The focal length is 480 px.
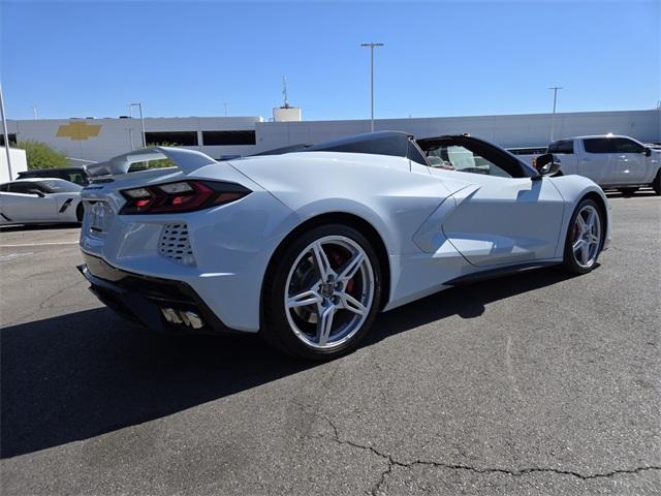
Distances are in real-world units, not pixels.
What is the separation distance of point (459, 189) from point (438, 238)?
443 mm

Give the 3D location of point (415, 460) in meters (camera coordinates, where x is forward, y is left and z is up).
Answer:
(2.01, -0.36, -0.89)

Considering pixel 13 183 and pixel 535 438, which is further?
pixel 13 183

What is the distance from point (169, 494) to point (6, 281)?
481cm

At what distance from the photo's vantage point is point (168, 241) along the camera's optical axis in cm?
250

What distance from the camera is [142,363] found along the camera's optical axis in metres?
3.02

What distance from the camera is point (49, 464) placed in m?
2.05

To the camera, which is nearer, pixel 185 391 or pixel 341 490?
pixel 341 490

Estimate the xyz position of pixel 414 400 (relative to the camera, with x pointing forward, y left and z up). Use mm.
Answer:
(2486, -435, -788)

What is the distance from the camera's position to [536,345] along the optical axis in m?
3.14

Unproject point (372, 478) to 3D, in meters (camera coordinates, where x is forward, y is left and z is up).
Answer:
(1.91, -0.17, -0.92)

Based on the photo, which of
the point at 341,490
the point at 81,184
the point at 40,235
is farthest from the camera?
the point at 81,184

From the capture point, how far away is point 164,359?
3.07m

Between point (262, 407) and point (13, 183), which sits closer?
point (262, 407)

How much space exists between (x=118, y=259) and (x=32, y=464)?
1053mm

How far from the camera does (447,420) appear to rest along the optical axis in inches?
90.7

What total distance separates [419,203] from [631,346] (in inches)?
64.4

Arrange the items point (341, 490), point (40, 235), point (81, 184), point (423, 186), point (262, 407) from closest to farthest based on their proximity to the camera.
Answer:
point (341, 490) → point (262, 407) → point (423, 186) → point (40, 235) → point (81, 184)

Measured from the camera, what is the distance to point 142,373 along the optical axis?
288 centimetres

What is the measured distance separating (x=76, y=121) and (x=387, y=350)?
64795 mm

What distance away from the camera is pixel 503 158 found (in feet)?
14.1

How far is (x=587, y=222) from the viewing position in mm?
4848

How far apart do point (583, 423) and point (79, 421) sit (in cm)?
243
